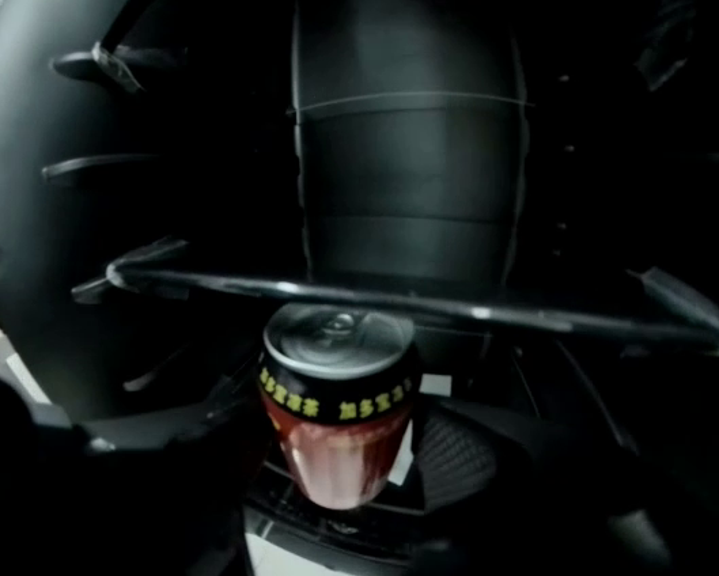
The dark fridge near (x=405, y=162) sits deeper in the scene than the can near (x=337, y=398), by 16.7 cm.
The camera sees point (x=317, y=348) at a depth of 6.8 cm.
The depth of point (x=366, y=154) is 23.2 cm.
